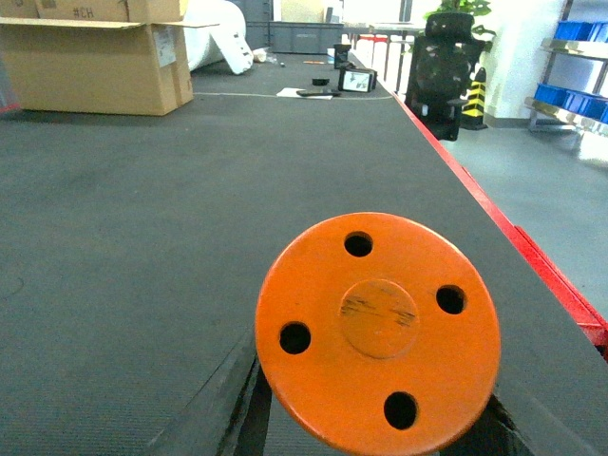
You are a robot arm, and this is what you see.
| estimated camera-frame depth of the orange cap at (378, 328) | 68 millimeters |
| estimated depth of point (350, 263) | 70 millimeters |
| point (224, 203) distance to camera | 652 millimeters |
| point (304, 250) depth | 71 millimeters |
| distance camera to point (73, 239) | 537 millimeters |
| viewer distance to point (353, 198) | 697 millimeters |
